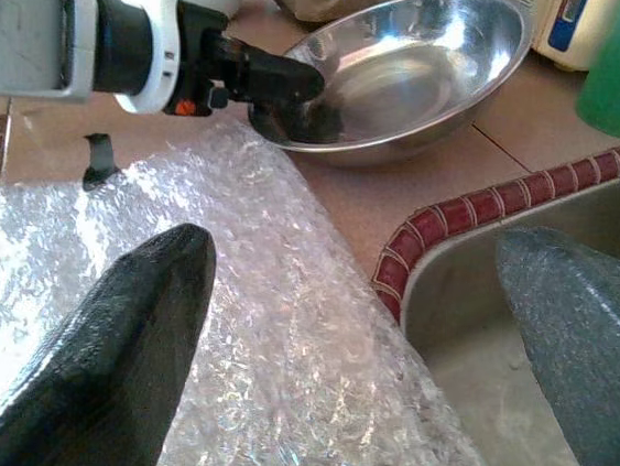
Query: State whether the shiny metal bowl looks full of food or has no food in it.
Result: No food in it
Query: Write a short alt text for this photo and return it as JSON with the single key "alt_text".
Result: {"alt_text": "A robot gripper above bubble wrap on a tiled counter, with a shiny metal bowl and a sink nearby"}
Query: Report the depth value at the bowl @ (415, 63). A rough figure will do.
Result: 29 cm.
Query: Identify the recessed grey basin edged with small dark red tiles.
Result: It is a sink.
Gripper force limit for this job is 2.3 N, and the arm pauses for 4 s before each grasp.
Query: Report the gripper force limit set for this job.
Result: The gripper force limit is 2.3 N.
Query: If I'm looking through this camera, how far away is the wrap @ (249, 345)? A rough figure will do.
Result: 16 cm.
